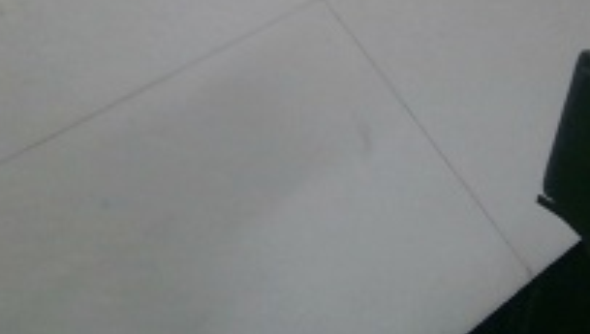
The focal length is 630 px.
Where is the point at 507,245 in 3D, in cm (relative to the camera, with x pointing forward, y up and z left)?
(20.3, -2.3, -6.2)

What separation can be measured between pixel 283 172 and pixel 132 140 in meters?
0.04

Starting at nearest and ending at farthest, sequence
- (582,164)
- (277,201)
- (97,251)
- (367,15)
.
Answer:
(582,164) → (97,251) → (277,201) → (367,15)

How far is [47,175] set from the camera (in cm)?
16.5

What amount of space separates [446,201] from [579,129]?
0.371 ft

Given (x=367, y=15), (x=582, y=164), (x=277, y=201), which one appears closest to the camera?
(x=582, y=164)

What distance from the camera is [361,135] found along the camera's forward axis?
0.654 feet

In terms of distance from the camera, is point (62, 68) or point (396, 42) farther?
point (396, 42)

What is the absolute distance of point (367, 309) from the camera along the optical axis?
18.2 centimetres

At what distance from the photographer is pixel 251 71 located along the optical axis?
0.19m

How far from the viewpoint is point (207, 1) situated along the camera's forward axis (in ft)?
0.65

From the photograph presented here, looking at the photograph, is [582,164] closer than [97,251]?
Yes

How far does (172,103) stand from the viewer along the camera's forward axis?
183 millimetres

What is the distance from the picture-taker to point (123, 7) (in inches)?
7.39

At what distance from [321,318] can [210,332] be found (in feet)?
0.10

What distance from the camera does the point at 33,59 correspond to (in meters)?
0.17

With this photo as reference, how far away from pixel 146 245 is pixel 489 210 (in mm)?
105

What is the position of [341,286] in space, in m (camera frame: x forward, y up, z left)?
(0.182, -0.033, -0.012)

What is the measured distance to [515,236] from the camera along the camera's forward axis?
205 mm

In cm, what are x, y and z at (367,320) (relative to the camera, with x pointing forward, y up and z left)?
(18.1, -4.2, -1.9)

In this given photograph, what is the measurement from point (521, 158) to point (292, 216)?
0.08 m

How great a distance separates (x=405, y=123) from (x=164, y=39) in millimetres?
80

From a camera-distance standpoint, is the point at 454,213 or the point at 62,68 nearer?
the point at 62,68
